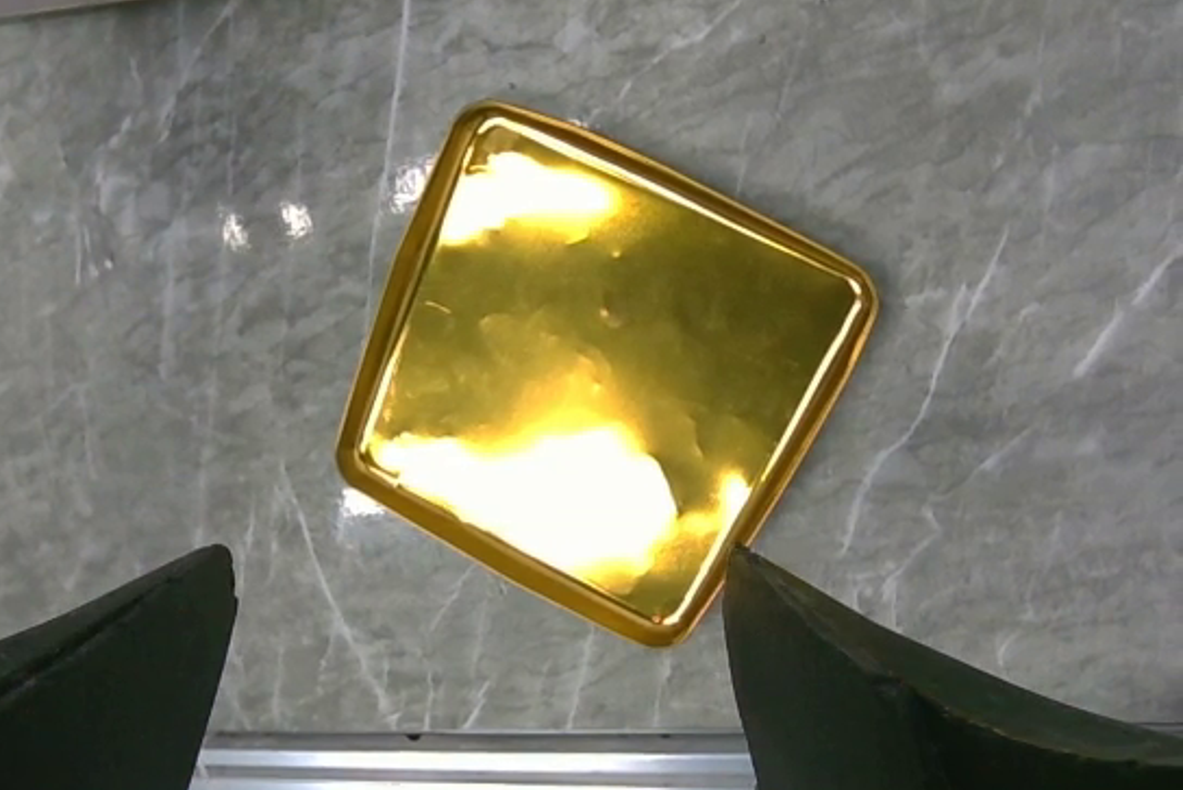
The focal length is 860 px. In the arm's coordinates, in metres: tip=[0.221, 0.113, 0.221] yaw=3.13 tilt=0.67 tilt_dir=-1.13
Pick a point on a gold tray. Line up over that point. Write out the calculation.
Gold tray: at (609, 360)
Going straight down, the gripper lands at: (668, 372)
Error right in the picture ≈ -0.024 m
Error up in the picture ≈ 0.004 m
Picture right, in the arm's axes = (cos(yaw), sin(yaw)) = (cos(3.13), sin(3.13)) = (-1.000, 0.012)
Picture up, in the arm's axes = (-sin(yaw), cos(yaw)) = (-0.012, -1.000)
Move = error right × picture right + error up × picture up = -0.024 × (-1.000, 0.012) + 0.004 × (-0.012, -1.000) = (0.024, -0.004) m
Target = tip + move = (0.221, 0.113) + (0.024, -0.004) = (0.245, 0.109) m
Length of the move = √(0.024² + (-0.004)²) = 0.024 m
Lined up before the move (within 0.02 m)? 0.024 ≥ 0.02, so no
